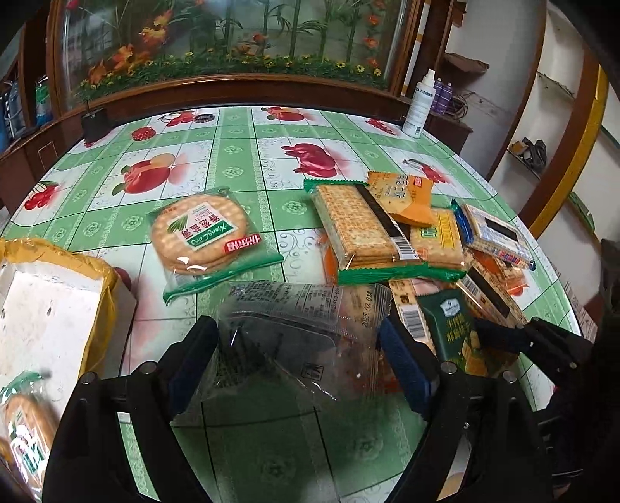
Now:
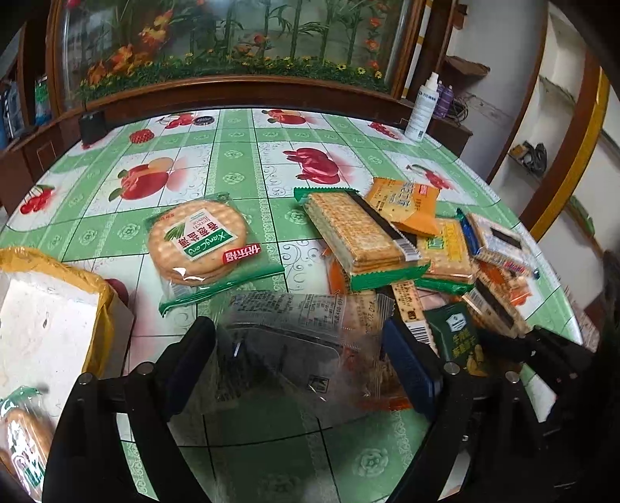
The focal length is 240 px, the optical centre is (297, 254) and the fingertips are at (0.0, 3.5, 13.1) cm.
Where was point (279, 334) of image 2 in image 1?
[275, 323]
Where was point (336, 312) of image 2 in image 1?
[333, 301]
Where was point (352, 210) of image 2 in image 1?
[356, 204]
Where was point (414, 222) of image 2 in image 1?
[410, 213]
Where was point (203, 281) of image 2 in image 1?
[205, 270]
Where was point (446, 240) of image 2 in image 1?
[440, 229]
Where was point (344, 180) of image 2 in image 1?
[340, 174]
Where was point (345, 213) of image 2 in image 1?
[347, 207]
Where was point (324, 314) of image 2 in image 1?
[320, 303]
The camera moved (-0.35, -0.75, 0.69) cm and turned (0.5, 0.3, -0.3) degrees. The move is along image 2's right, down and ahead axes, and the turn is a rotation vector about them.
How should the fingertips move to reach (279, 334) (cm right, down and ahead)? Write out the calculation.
Match in image 1: (275, 323)
Lens distortion: too large to triangulate
Estimated depth ≈ 11.5 cm
Right of the camera ≈ -0.9 cm
Down from the camera ≈ 4.1 cm
Offset = (right, down, depth) - fingertips = (-0.9, 4.1, 11.5) - (0.0, 3.5, 13.1) = (-0.9, 0.6, -1.6) cm
Between the fingers? yes
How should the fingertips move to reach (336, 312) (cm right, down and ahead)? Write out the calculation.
Match in image 1: (333, 301)
Lens distortion: too large to triangulate
Estimated depth ≈ 12.8 cm
Right of the camera = (x - centre x) × depth / focal length = (336 - 297) × 12.8 / 240 = 2.1 cm
Down from the camera = (y - centre y) × depth / focal length = (312 - 254) × 12.8 / 240 = 3.1 cm
Offset = (right, down, depth) - fingertips = (2.1, 3.1, 12.8) - (0.0, 3.5, 13.1) = (2.1, -0.4, -0.3) cm
Between the fingers? maybe
